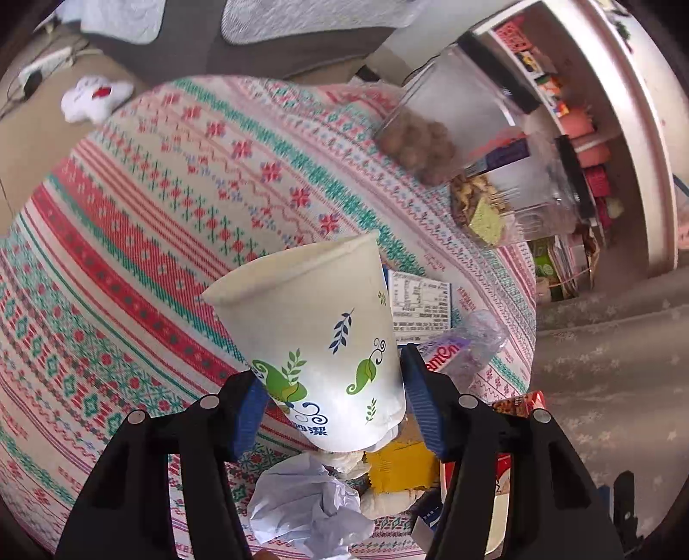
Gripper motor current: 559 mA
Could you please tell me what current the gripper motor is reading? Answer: The gripper motor current is 559 mA.
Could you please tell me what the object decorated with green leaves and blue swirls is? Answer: A disposable cup
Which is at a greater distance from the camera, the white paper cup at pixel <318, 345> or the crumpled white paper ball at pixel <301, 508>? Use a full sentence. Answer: Of the white paper cup at pixel <318, 345> and the crumpled white paper ball at pixel <301, 508>, the one farther from the camera is the crumpled white paper ball.
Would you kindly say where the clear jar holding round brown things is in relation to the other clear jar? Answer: It is next to the other clear jar, on the patterned cloth.
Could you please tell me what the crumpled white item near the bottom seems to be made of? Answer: Paper or tissue
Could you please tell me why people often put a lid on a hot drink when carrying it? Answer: A lid helps prevent spills and keeps the drink warm for longer.
